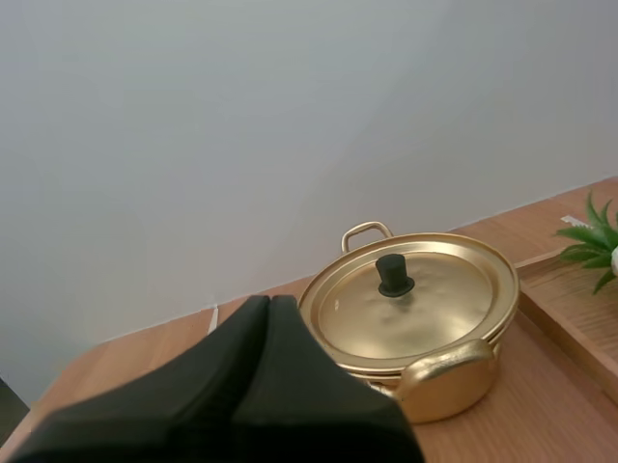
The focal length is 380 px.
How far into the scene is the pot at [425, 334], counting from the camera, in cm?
24.7 cm.
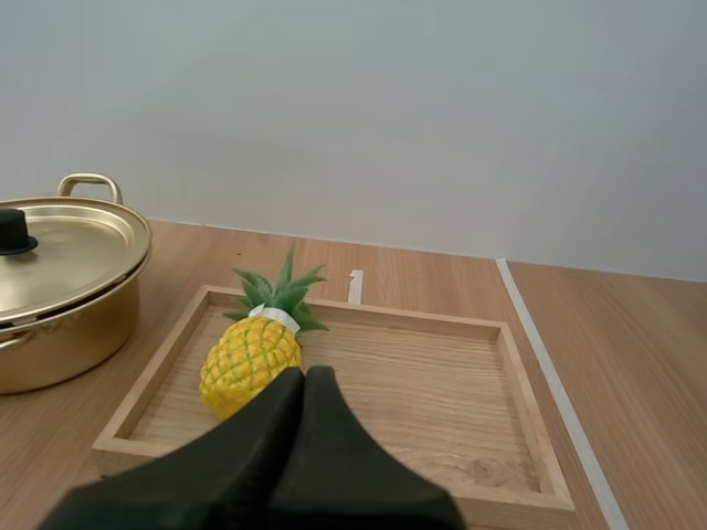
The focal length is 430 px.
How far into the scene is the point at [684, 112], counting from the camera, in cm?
40.2 cm.
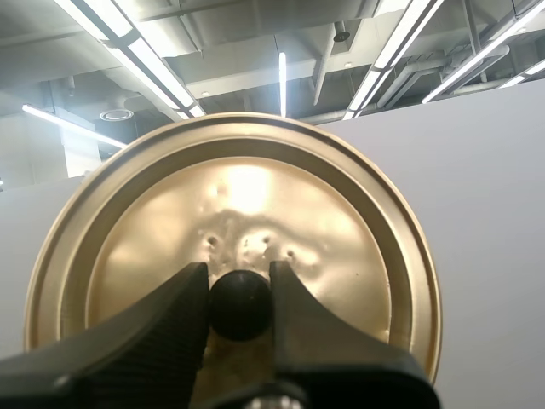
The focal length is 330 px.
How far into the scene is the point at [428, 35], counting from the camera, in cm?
329.6 cm.
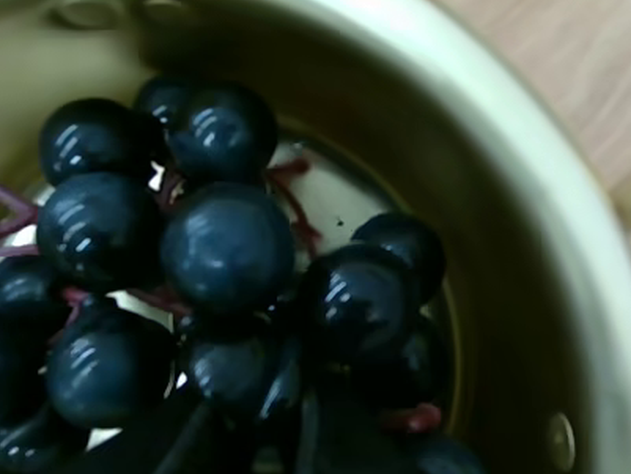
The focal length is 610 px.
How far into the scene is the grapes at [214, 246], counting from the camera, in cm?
9.4 cm.
